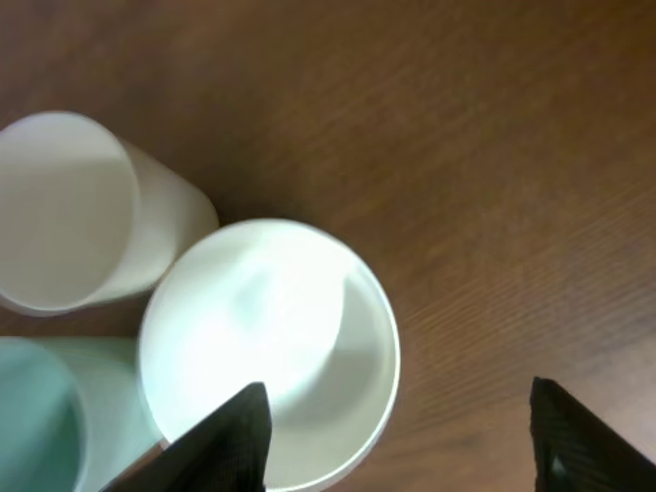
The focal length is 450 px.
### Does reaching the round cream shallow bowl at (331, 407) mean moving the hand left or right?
Left

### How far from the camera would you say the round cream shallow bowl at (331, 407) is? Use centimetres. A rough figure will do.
23 centimeters

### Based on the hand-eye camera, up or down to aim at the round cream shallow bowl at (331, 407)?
Down

